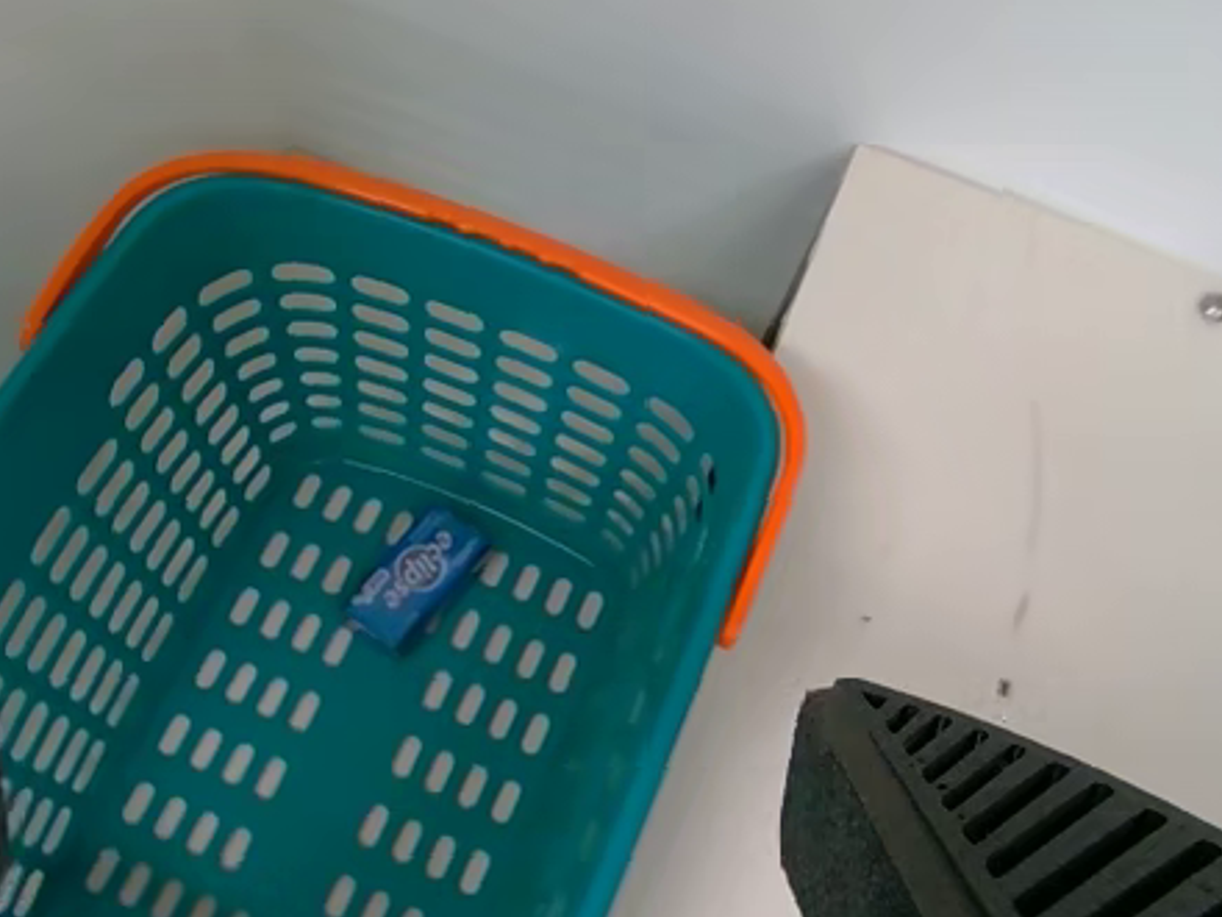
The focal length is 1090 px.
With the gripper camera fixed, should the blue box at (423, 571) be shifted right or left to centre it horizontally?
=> right
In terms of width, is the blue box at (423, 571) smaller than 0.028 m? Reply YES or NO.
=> NO
